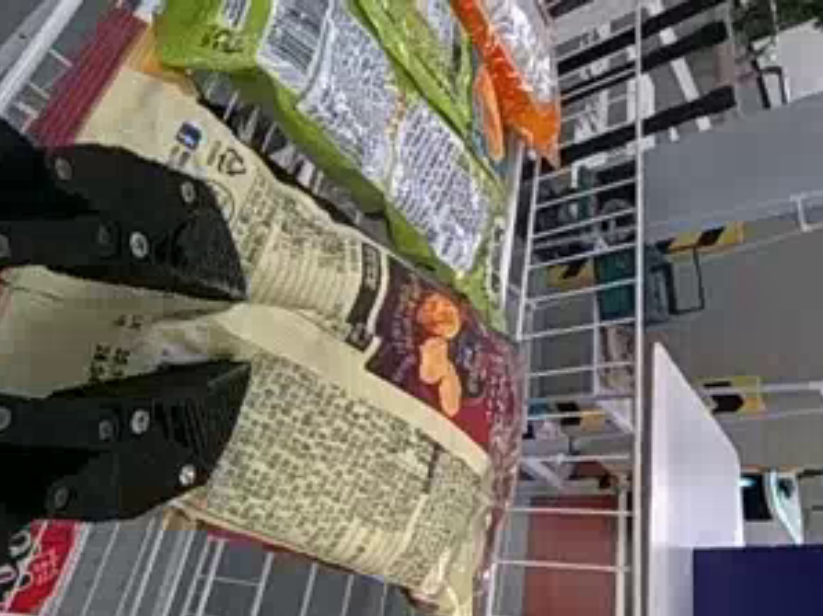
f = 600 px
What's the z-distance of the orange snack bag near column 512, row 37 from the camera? Roughly 36.9 cm
